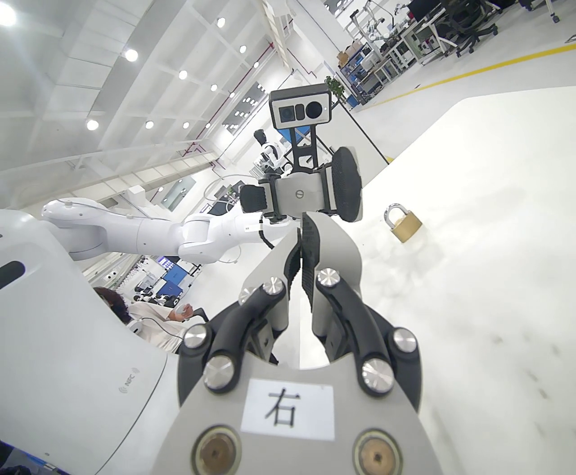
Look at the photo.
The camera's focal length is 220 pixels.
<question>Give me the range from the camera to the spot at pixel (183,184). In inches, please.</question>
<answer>233.5 inches.</answer>
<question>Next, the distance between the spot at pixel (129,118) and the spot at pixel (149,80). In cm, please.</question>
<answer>85.2 centimeters.</answer>
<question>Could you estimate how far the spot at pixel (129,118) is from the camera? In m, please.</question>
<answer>3.989 meters.</answer>
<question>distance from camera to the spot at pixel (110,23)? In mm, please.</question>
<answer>2357 millimeters.</answer>
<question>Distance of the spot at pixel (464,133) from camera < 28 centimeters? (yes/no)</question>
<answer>No.</answer>
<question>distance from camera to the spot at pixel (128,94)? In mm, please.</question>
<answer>3566 millimeters.</answer>
